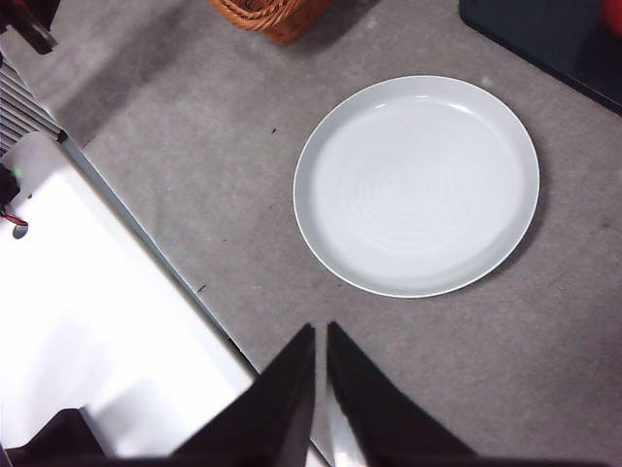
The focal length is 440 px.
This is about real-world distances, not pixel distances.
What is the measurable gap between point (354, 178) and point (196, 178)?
0.504 feet

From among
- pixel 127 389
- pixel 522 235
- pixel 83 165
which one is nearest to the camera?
pixel 522 235

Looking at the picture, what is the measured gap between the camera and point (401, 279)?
32.7 centimetres

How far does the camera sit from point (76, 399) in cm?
37.3

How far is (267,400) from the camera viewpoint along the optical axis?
0.082 meters

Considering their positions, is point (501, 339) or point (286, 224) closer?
point (501, 339)

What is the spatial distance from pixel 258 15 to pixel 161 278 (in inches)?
9.57

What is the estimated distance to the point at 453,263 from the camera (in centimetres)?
32.3

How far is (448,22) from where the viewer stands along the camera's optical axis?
0.394 meters

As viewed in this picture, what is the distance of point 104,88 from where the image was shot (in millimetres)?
488

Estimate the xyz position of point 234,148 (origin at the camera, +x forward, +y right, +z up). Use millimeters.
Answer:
(415, -80, 79)

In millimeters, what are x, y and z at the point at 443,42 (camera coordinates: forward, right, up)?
(389, 110, 168)

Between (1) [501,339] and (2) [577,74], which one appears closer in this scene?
(1) [501,339]

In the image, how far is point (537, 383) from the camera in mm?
288

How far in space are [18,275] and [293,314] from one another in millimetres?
288

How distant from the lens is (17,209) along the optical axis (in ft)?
1.511

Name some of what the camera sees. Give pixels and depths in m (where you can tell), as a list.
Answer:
- tray [554, 40]: 0.356 m
- white board [108, 322]: 0.389 m
- tomato [614, 15]
- plate [330, 136]: 0.379 m

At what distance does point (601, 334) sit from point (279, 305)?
22.6cm
